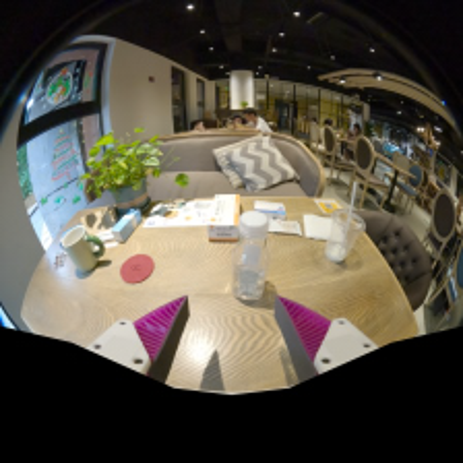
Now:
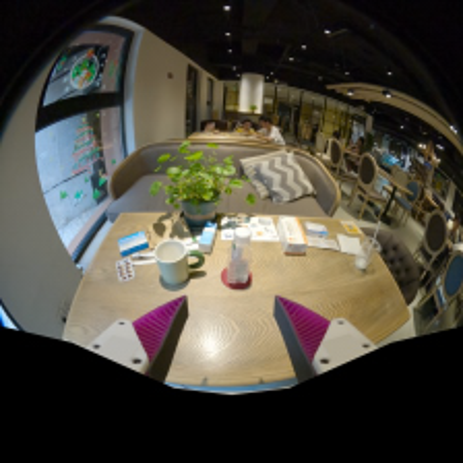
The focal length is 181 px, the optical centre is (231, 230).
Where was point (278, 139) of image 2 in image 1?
[265, 130]
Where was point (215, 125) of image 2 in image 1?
[203, 123]
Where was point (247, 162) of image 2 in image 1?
[219, 151]
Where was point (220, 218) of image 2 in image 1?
[152, 205]
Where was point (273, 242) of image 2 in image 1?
[200, 227]
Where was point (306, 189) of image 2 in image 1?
[286, 173]
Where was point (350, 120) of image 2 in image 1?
[347, 111]
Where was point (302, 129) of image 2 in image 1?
[301, 124]
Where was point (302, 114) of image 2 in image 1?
[299, 109]
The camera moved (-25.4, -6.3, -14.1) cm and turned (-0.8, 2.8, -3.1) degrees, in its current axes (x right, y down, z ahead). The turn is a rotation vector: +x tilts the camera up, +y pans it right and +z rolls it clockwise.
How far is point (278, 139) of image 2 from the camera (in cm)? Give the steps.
In image 1: (265, 130)
Lens distortion: too large to triangulate
Estimated depth ≈ 250.9 cm
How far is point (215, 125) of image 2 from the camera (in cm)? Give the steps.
In image 1: (203, 123)
Lens distortion: too large to triangulate
Estimated depth ≈ 334.2 cm
